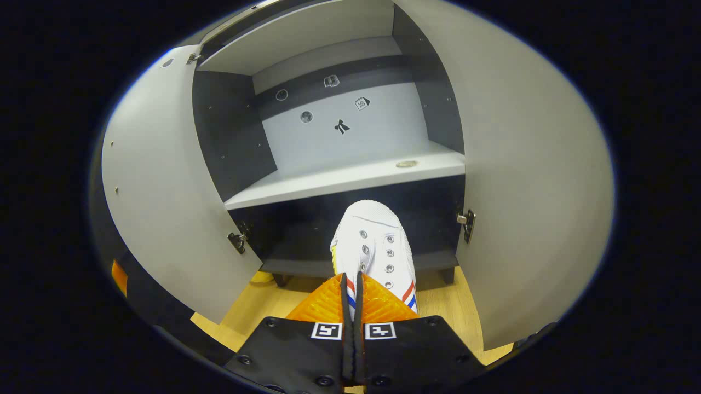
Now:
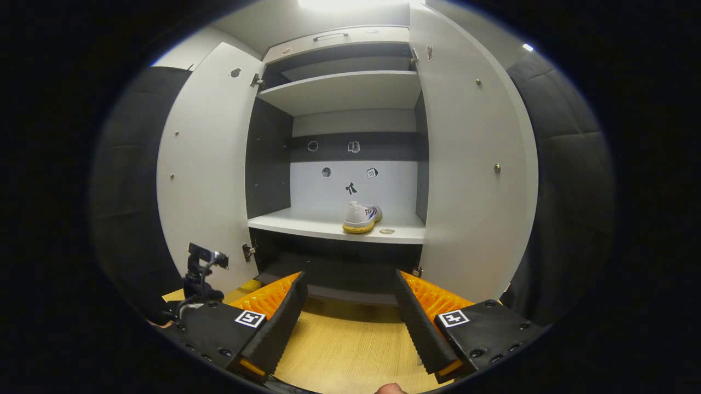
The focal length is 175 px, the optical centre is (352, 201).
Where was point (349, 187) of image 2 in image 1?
[339, 125]
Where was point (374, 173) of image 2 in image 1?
[365, 103]
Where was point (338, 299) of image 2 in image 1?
hidden
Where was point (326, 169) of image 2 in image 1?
[305, 114]
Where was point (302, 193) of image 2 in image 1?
[286, 149]
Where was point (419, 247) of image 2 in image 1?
[460, 179]
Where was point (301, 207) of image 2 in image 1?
[290, 164]
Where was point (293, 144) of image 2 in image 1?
[259, 101]
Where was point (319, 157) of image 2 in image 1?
[293, 103]
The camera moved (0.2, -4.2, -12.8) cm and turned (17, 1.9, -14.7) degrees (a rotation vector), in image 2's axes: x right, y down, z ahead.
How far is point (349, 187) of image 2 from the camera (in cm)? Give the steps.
In image 1: (339, 125)
Lens distortion: too large to triangulate
Estimated depth ≈ 63.1 cm
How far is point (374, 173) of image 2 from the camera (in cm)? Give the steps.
In image 1: (365, 103)
Lens distortion: too large to triangulate
Estimated depth ≈ 60.8 cm
